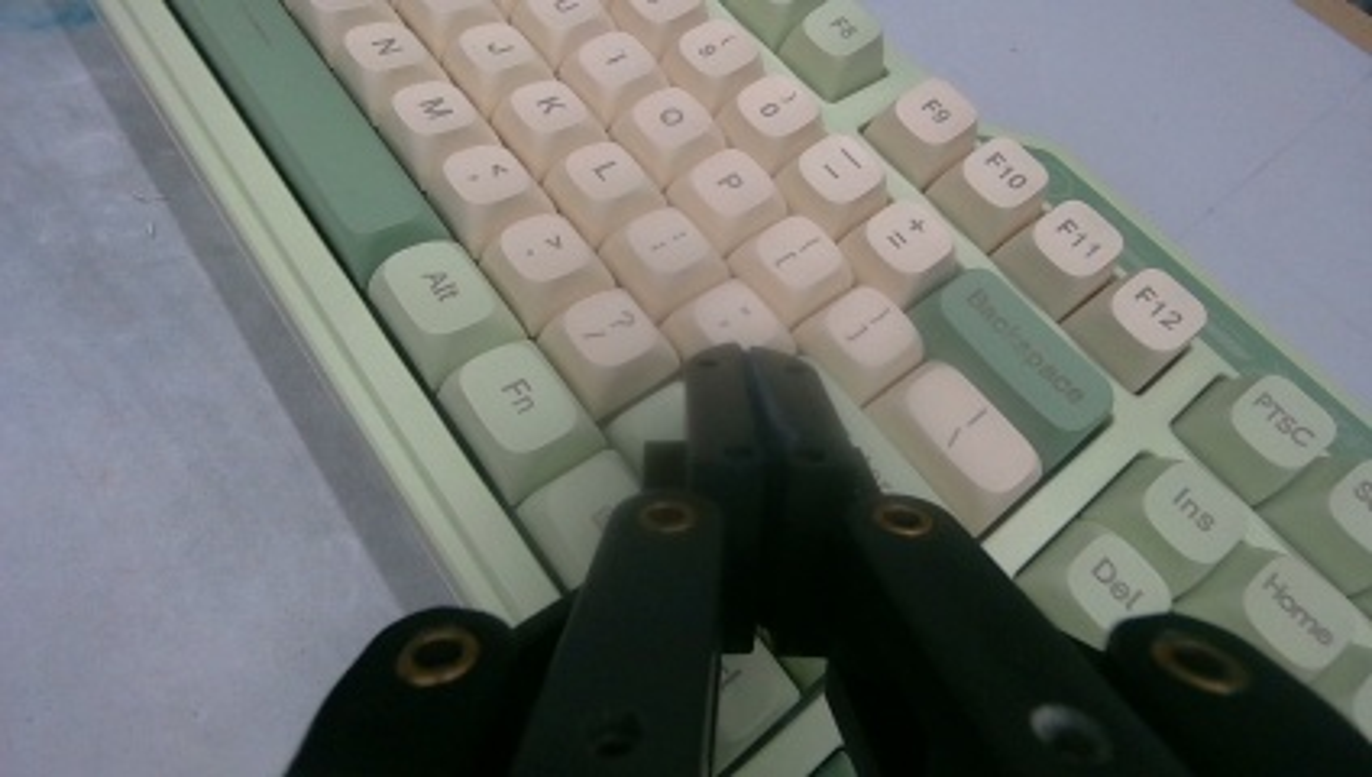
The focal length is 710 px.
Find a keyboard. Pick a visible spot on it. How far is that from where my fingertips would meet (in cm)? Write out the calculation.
Where the fingertips would meet: at (740, 429), depth ≈ 11.2 cm
Keyboard: at (551, 192), depth ≈ 13.0 cm
Ahead = object depth - fingertip depth = 13.0 - 11.2 = 1.8 cm
Right of the fingertips ≈ -3.3 cm
Down from the fingertips ≈ -4.3 cm
Total distance = √(ahead² + right² + down²) = √(1.8² + (-3.3)² + (-4.3)²) = 5.7 cm
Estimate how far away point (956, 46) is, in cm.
22.4
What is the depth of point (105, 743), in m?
0.10
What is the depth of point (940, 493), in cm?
11.3
